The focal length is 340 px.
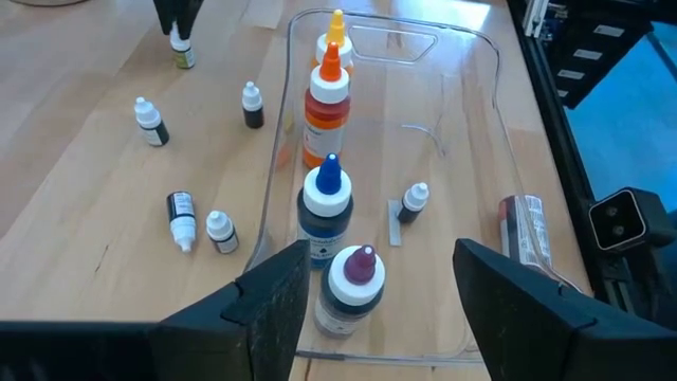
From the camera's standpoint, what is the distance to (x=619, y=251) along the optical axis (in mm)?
283

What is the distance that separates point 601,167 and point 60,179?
6.310 ft

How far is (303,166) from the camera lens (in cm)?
32.1

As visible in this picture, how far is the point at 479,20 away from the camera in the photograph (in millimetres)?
502

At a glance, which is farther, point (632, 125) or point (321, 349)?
point (632, 125)

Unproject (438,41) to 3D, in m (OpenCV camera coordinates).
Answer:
(0.131, -0.205, 0.458)

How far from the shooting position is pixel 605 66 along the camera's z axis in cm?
60.9

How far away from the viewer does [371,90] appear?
389mm

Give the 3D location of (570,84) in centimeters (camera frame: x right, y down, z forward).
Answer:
(43.9, -21.0, 64.8)

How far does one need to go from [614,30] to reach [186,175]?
2.272ft

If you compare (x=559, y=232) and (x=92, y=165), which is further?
(x=559, y=232)

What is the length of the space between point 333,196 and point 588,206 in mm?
279

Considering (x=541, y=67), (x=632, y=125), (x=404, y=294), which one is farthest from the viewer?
(x=632, y=125)

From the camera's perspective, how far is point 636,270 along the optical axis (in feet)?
0.90

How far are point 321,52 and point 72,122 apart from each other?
24.6 cm

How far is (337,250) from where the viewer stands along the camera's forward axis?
24.4 centimetres

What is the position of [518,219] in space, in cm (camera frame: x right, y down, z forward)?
(14.6, 2.1, 28.0)

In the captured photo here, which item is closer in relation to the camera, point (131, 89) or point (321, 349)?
point (321, 349)

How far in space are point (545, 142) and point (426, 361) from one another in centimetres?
28.0

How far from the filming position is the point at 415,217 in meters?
0.29

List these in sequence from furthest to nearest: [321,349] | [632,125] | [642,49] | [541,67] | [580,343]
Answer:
[642,49]
[632,125]
[541,67]
[321,349]
[580,343]

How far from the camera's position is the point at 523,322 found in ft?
0.23

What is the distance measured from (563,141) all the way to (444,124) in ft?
0.45
